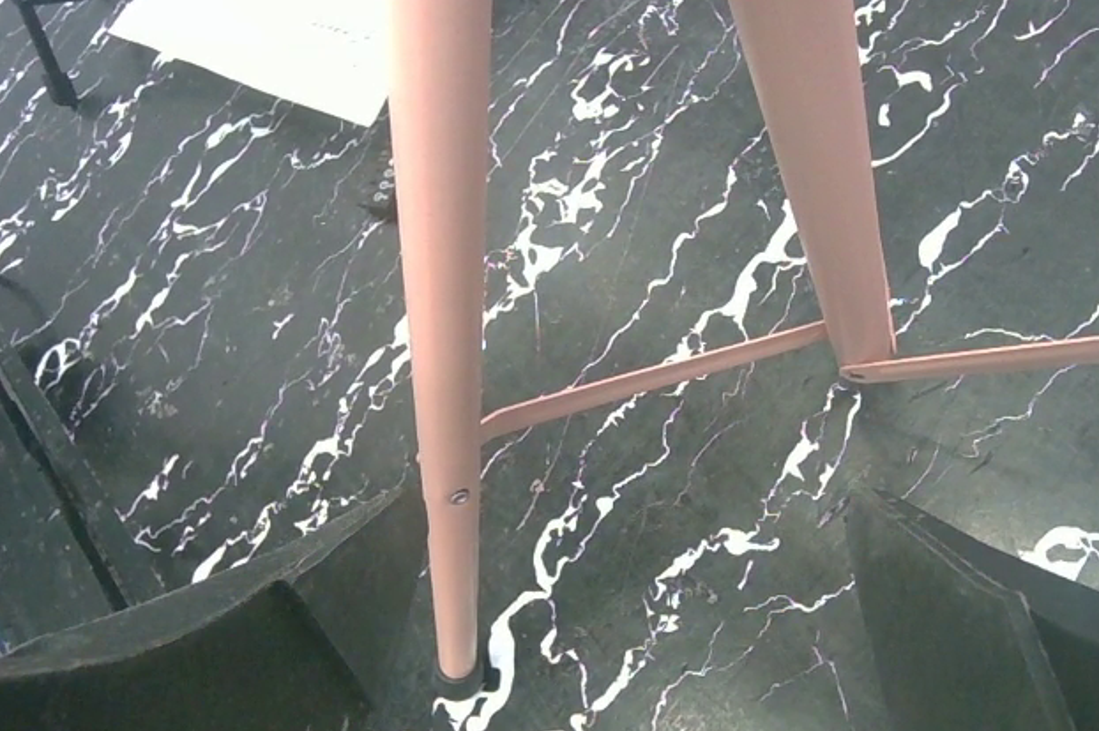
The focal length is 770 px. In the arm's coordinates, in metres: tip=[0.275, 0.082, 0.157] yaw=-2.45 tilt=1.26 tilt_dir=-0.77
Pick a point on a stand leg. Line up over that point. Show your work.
Stand leg: at (421, 30)
Spot straight below the gripper: (763, 593)
Offset right in the picture ≈ -0.002 m
Offset up in the picture ≈ 0.043 m
Picture right, in the arm's axes = (cos(yaw), sin(yaw)) = (cos(-2.45), sin(-2.45)) = (-0.770, -0.638)
Picture up, in the arm's axes = (-sin(yaw), cos(yaw)) = (0.638, -0.770)
Move = offset right × picture right + offset up × picture up = -0.002 × (-0.770, -0.638) + 0.043 × (0.638, -0.770) = (0.029, -0.032) m
New position = tip + move = (0.275, 0.082) + (0.029, -0.032) = (0.304, 0.050) m
Length of the move = √(0.029² + (-0.032)²) = 0.043 m
Lined up to begin with (within 0.02 m)? 0.043 ≥ 0.02, so no
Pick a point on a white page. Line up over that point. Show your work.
White page: at (281, 30)
Spot straight below the gripper: (763, 593)
Offset right in the picture ≈ -0.247 m
Offset up in the picture ≈ 0.318 m
Picture right, in the arm's axes = (cos(yaw), sin(yaw)) = (cos(-2.45), sin(-2.45)) = (-0.770, -0.638)
Picture up, in the arm's axes = (-sin(yaw), cos(yaw)) = (0.638, -0.770)
Move = offset right × picture right + offset up × picture up = -0.247 × (-0.770, -0.638) + 0.318 × (0.638, -0.770) = (0.393, -0.087) m
New position = tip + move = (0.275, 0.082) + (0.393, -0.087) = (0.668, -0.005) m
Length of the move = √(0.393² + (-0.087)²) = 0.403 m
Lined up to begin with (within 0.02 m)? 0.403 ≥ 0.02, so no
